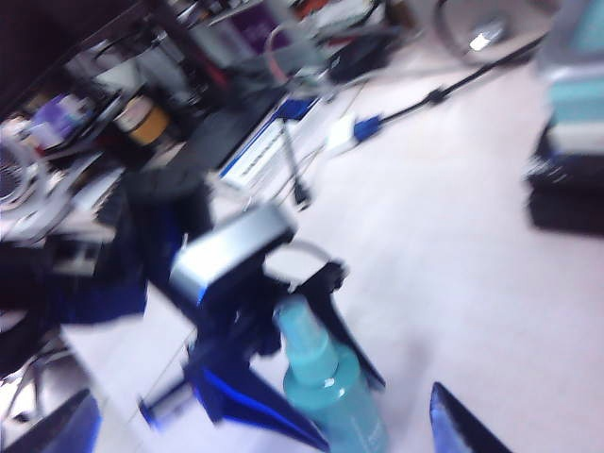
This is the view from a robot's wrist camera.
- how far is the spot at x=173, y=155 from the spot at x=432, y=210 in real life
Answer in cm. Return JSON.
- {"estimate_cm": 70.8}
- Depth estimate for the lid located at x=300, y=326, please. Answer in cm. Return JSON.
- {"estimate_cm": 23.8}
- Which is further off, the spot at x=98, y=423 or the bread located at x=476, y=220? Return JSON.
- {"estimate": null}
